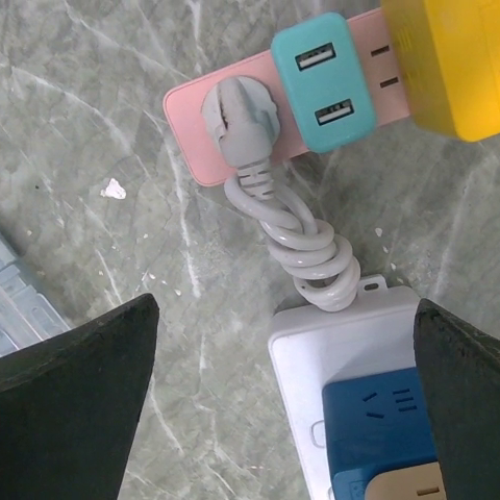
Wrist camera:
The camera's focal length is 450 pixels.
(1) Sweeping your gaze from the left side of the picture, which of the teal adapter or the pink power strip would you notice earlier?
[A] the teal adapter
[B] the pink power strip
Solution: [B]
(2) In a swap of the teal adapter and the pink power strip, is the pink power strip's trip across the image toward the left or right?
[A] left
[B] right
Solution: [B]
